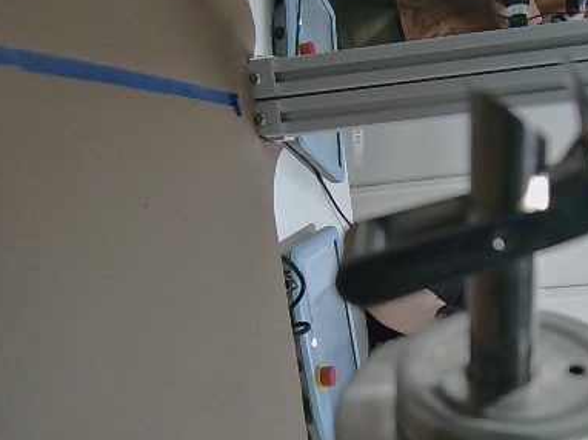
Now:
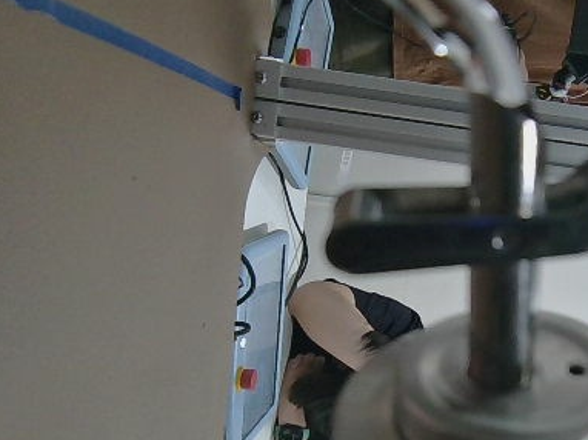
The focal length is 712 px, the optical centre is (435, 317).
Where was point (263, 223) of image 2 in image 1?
[310, 223]
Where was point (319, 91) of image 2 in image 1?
[318, 76]
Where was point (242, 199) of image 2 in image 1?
[268, 204]
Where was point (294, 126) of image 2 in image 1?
[302, 118]
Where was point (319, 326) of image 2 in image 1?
[391, 312]
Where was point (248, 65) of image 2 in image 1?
[240, 70]
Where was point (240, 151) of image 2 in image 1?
[253, 156]
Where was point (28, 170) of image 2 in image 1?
[30, 218]
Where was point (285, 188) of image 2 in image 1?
[324, 185]
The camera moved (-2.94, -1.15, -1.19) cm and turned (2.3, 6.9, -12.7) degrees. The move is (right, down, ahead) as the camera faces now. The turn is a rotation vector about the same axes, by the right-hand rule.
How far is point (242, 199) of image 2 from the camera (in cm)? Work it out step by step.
In image 1: (268, 204)
Lens distortion: small
Corrected for the turn = (268, 204) rotated by (-2.3, -6.9, 12.7) degrees = (204, 185)
Shift in x = 204 - 242 = -38 px
Pixels from centre = 204 - 435 = -231 px
Depth = (focal length * move right - pixels from centre * move ahead) / shift = (712 * (-2.94) - (-231) * (-1.19)) / (-38) = (-2093.28 - 274.89) / (-38) = -2368.17 / (-38) = 62.3 cm
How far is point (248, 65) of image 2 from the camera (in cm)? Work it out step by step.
In image 1: (240, 70)
Lens distortion: small
Corrected for the turn = (240, 70) rotated by (-2.3, -6.9, 12.7) degrees = (207, 46)
Shift in x = 207 - 248 = -41 px
Pixels from centre = 207 - 435 = -228 px
Depth = (focal length * move right - pixels from centre * move ahead) / shift = (712 * (-2.94) - (-228) * (-1.19)) / (-41) = (-2093.28 - 271.32) / (-41) = -2364.6 / (-41) = 57.7 cm
